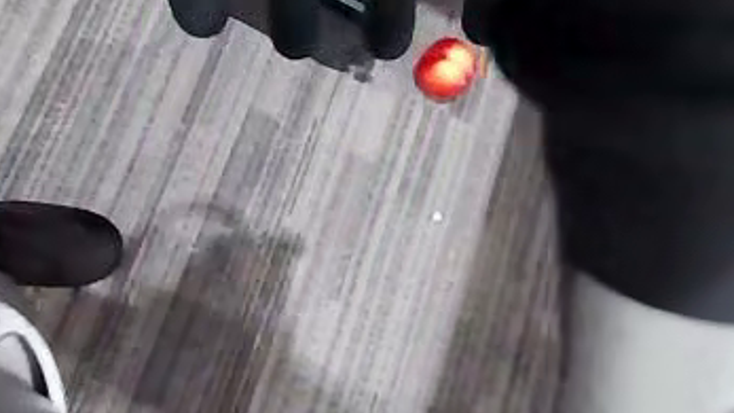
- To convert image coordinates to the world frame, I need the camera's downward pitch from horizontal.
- 68°.
